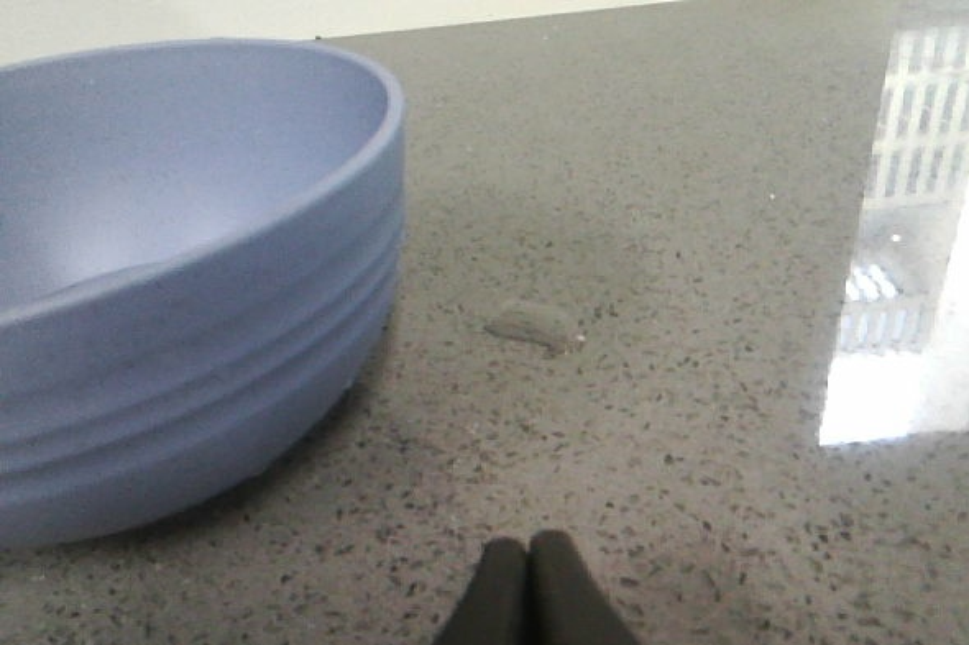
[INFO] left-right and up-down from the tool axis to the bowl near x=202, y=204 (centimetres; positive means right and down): (-9, -4)
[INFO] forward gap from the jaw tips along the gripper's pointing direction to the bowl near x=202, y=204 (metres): 0.12
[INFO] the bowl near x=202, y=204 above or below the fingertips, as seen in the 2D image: above
